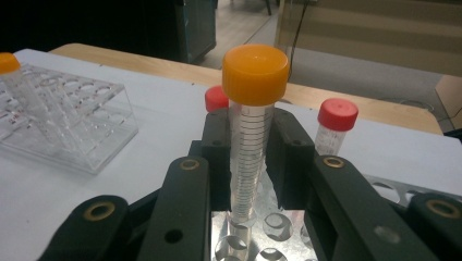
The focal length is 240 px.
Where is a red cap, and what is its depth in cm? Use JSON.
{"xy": [337, 115], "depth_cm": 13.3}
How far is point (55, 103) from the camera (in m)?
0.24
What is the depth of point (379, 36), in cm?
126.4
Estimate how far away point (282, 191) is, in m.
0.08
